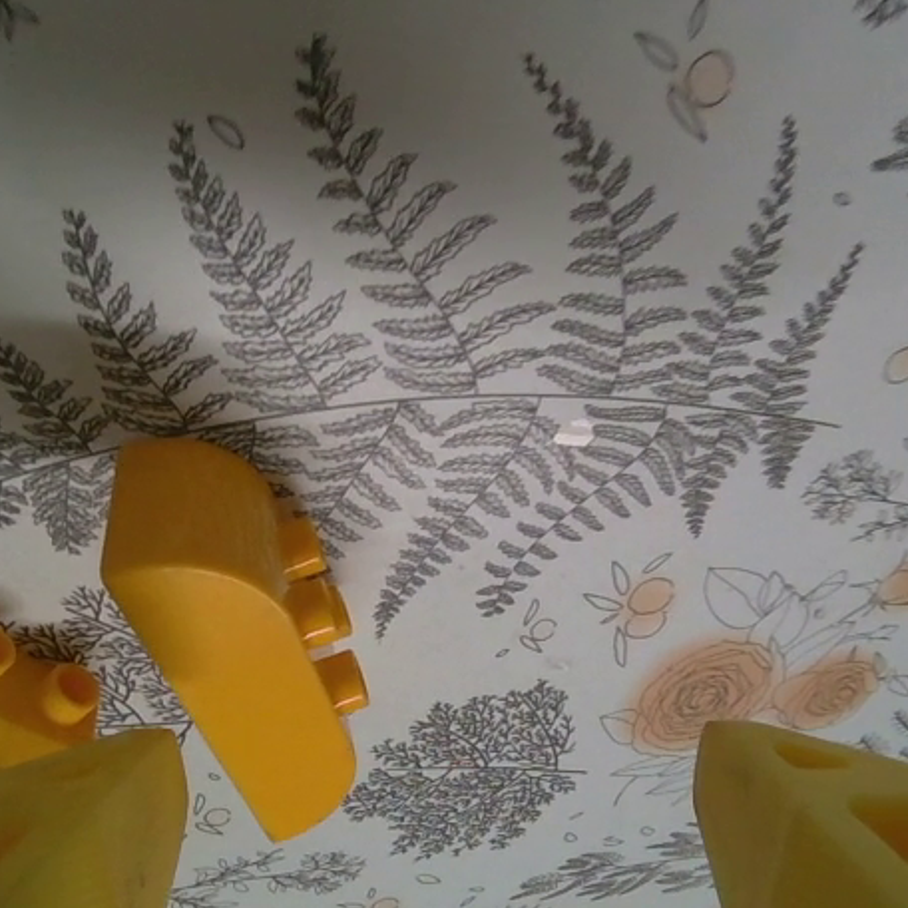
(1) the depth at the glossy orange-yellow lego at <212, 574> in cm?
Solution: 9.7
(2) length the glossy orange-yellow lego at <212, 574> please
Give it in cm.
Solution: 6.2
